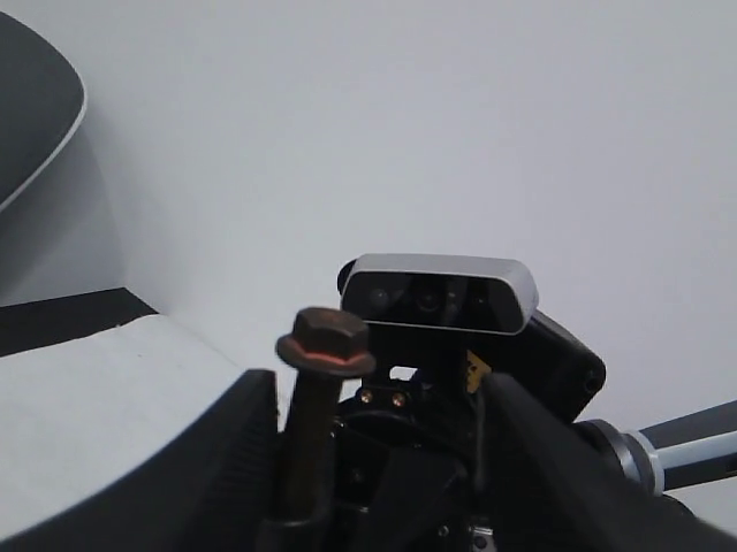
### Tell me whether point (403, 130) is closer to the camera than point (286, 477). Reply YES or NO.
NO.

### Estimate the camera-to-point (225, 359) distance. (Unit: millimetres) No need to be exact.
641 mm.

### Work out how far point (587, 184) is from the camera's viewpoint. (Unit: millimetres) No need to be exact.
517 mm.

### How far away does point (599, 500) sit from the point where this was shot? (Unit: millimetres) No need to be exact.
73 mm.

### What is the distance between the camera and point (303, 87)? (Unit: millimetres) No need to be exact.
574 mm.

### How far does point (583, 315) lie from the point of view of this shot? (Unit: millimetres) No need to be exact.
528 mm.

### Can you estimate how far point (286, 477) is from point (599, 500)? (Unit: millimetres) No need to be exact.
58 mm.

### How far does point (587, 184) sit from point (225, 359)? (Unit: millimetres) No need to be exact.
422 mm.

